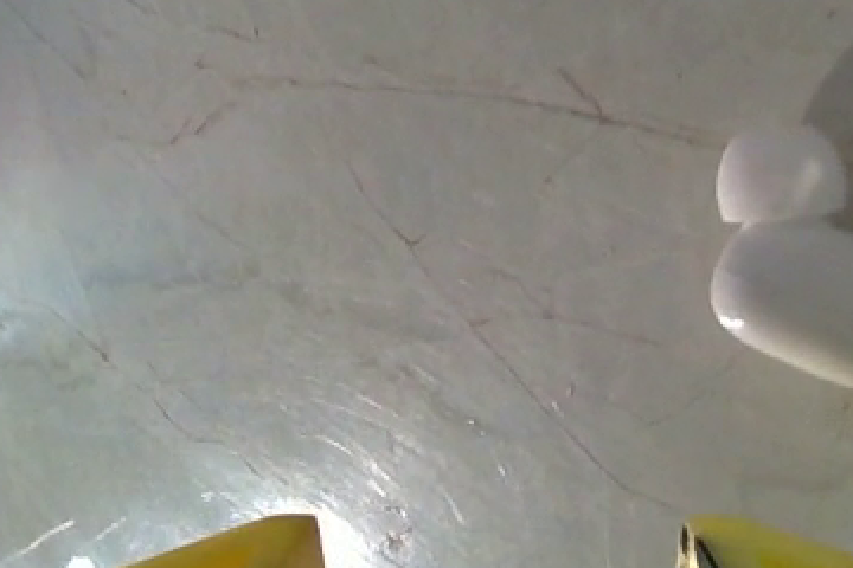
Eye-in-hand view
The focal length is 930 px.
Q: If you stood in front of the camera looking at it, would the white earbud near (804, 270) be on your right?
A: no
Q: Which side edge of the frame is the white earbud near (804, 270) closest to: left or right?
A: right
